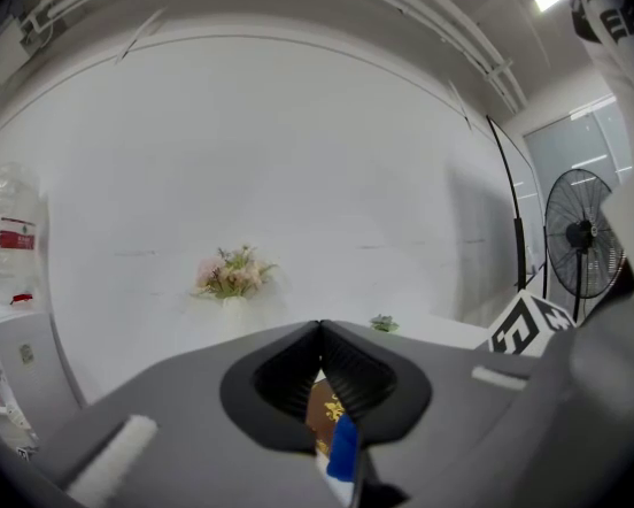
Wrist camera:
### Assess if the point at (426, 235) is at a larger distance from the camera than the point at (457, 172).
No.

### Please tell me the depth of the point at (279, 82) as seen from the camera. A rough figure will do. Reply in plain English.
I'd estimate 503 millimetres.

### Work out how far the point at (210, 218) is from the point at (217, 106). A rough figure will do. Reply in plain English.
Close to 430 millimetres.

### Calculate the distance from the point at (365, 268) to the point at (279, 82). A rough figure will do. Reply in plain English.
It's about 821 millimetres.

